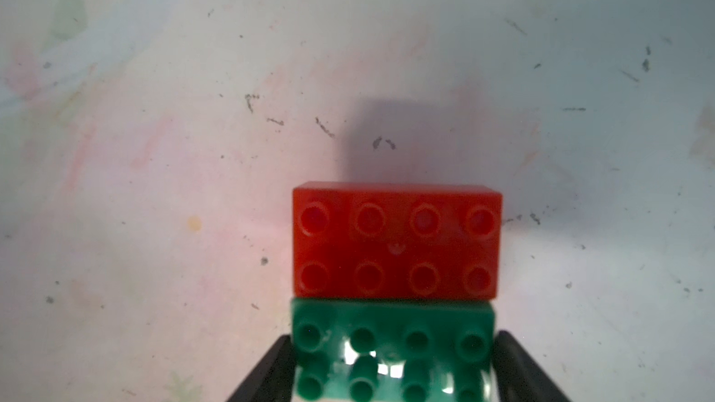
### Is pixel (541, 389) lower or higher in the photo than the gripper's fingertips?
lower

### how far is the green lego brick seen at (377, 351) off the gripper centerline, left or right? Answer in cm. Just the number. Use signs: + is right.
-0.3

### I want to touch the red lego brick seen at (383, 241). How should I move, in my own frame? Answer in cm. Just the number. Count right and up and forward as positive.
[-0.1, 3.5, 0.4]

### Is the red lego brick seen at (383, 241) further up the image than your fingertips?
yes

